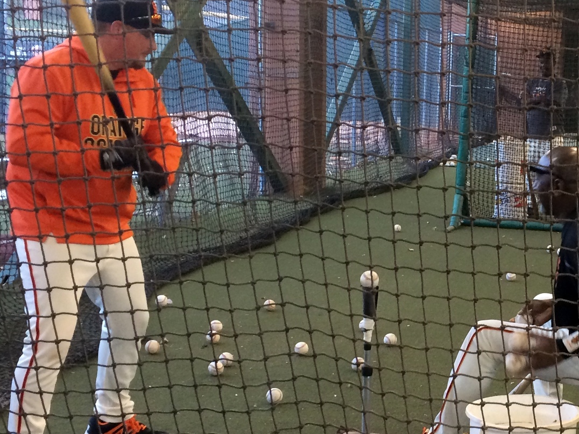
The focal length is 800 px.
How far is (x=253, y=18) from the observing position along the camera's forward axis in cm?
421

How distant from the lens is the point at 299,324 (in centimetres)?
434

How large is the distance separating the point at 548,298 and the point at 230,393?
1.47m

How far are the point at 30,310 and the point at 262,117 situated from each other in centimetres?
93

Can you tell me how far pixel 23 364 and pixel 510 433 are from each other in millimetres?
1433

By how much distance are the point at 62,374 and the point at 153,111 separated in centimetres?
155

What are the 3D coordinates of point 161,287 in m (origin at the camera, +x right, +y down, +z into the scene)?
(-0.84, 0.46, 5.31)

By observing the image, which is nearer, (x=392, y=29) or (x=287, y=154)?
(x=287, y=154)

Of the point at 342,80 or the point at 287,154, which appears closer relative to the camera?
the point at 287,154

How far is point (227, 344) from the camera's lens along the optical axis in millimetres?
4124

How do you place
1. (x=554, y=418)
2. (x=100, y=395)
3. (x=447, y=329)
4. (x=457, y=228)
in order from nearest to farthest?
(x=554, y=418), (x=100, y=395), (x=447, y=329), (x=457, y=228)

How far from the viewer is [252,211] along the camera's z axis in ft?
19.2

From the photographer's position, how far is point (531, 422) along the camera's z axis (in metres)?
2.26

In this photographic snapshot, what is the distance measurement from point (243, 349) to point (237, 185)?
126 inches

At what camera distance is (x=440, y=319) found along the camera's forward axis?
14.5ft

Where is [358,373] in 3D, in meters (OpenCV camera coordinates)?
(0.32, 0.72, 3.64)

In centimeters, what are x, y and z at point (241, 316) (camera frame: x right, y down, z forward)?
(-28, 58, 466)

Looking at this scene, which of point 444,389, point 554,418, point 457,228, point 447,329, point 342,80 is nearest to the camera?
point 554,418

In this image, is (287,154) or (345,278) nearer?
(345,278)

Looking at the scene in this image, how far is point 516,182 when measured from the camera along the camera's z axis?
6.88 meters

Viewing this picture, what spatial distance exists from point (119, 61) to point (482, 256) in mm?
4207

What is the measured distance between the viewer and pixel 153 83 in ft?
8.86

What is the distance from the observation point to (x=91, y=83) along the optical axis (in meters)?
2.48
